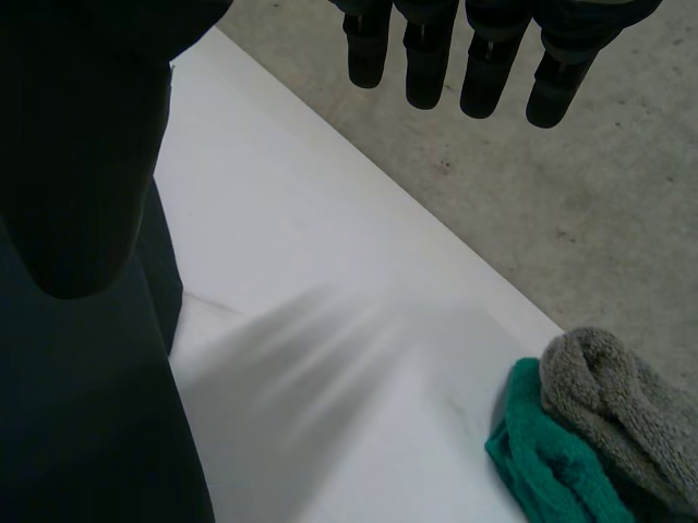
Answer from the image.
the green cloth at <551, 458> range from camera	27.1 cm
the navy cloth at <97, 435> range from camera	17.0 cm
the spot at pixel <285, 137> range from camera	57.3 cm
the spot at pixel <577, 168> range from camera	60.6 cm
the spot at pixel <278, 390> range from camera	25.7 cm
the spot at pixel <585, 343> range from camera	28.1 cm
